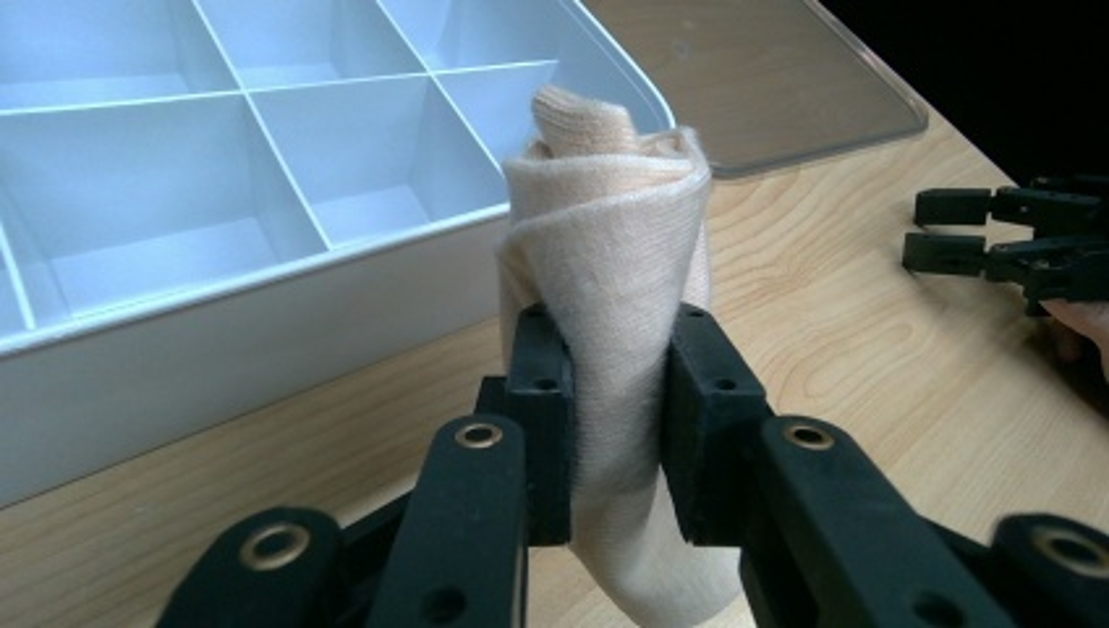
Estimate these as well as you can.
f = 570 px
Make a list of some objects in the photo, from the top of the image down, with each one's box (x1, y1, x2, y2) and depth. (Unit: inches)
white compartment box: [0, 0, 675, 505], 7.6 in
translucent plastic lid: [583, 0, 929, 178], 16.1 in

